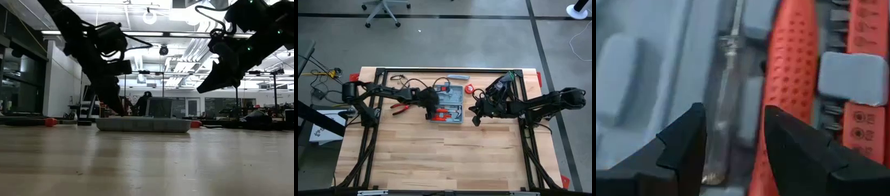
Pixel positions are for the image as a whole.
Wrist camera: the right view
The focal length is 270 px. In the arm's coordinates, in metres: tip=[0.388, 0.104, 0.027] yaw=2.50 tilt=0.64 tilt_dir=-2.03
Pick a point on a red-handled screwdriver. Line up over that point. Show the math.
Red-handled screwdriver: at (789, 76)
Spot straight below the gripper: (736, 120)
Error right in the picture ≈ 0.024 m
Error up in the picture ≈ 0.019 m
Picture right, in the arm's axes = (cos(yaw), sin(yaw)) = (cos(2.50), sin(2.50)) = (-0.801, 0.598)
Picture up, in the arm's axes = (-sin(yaw), cos(yaw)) = (-0.598, -0.801)
Move = error right × picture right + error up × picture up = 0.024 × (-0.801, 0.598) + 0.019 × (-0.598, -0.801) = (-0.031, -0.001) m
Target = tip + move = (0.388, 0.104) + (-0.031, -0.001) = (0.357, 0.103) m
Distance to move = √((-0.031)² + (-0.001)²) = 0.031 m
Lined up already (within 0.02 m)? 0.031 ≥ 0.02, so no
